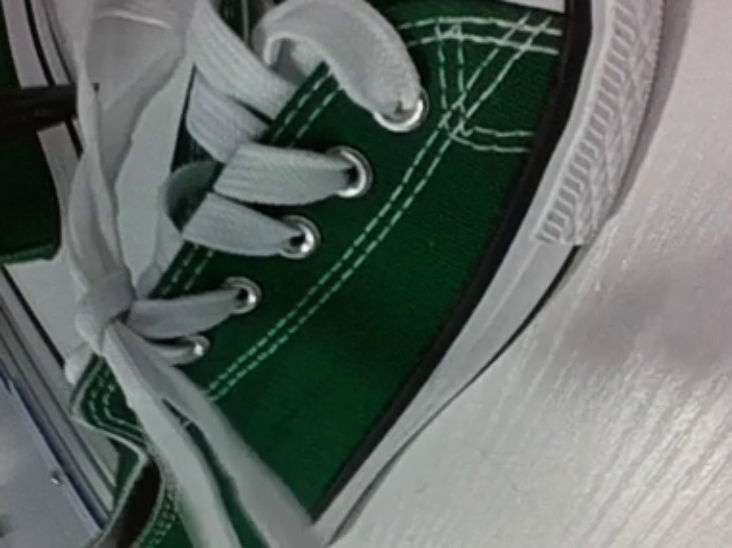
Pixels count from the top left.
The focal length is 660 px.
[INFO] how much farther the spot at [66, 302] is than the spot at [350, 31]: 24.1 cm
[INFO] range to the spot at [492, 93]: 9.5 cm
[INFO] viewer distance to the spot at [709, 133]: 10.4 cm
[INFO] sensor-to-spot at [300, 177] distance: 11.0 cm
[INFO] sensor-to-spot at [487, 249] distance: 11.0 cm
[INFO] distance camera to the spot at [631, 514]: 13.0 cm
